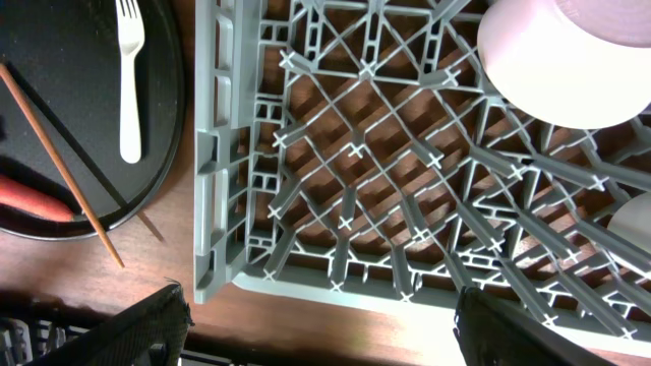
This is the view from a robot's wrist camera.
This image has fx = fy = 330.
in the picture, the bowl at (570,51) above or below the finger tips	above
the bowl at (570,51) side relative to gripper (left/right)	right
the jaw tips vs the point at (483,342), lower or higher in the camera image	higher
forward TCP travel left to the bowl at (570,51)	0.12 m
